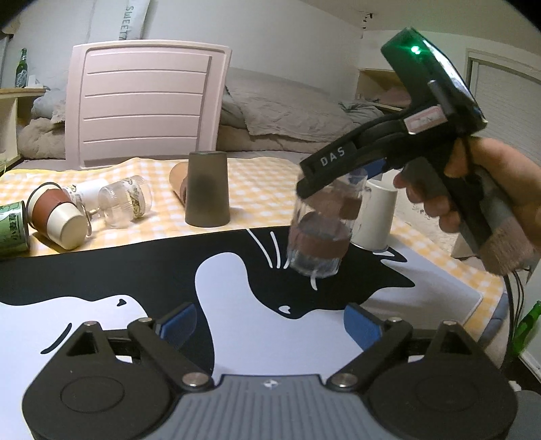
1. From this photo, how wide is the dark grey cup seen at (207, 188)?
[a] 41 millimeters
[b] 68 millimeters
[c] 114 millimeters
[d] 24 millimeters
b
2. Now find how far the white cup seen at (377, 217) is from the black-and-white cat mat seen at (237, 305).
[a] 25 millimeters
[b] 263 millimeters
[c] 120 millimeters
[d] 55 millimeters
b
3. What's the 3D distance the pink panel seen at (145, 102) to the yellow checked cloth seen at (264, 179)?
[a] 451 millimeters
[b] 220 millimeters
a
4. Give me the depth of the black-and-white cat mat.
[a] 419 millimeters
[b] 248 millimeters
[c] 147 millimeters
b
5. From this vantage point, how far off is the brown-and-white cup seen at (57, 217)?
[a] 256 millimeters
[b] 528 millimeters
a
6. What depth does the camera see the yellow checked cloth at?
[a] 300 millimeters
[b] 638 millimeters
b
